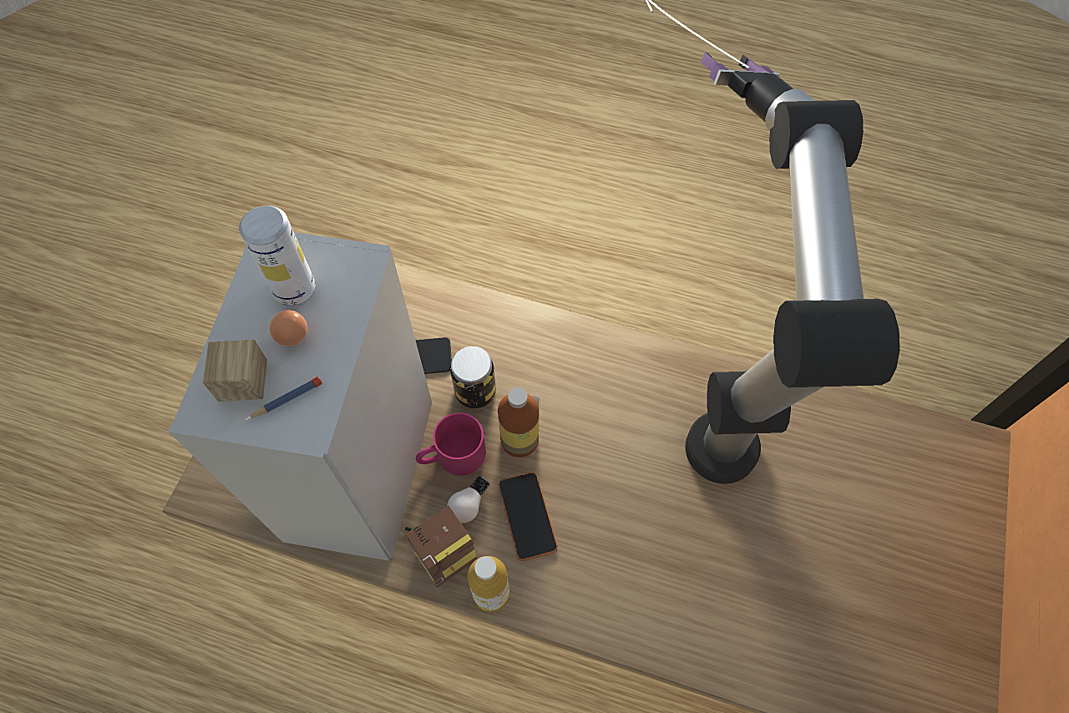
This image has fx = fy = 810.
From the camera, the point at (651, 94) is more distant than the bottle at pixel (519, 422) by 1.58 metres.
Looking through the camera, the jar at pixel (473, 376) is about 1.34 metres away.
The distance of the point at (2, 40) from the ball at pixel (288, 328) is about 2.90 metres.
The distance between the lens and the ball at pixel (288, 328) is 0.93 metres.
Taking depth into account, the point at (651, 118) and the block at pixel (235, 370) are 2.22 metres apart.
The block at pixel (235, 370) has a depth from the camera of 0.89 metres.
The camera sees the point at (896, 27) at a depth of 3.02 metres.
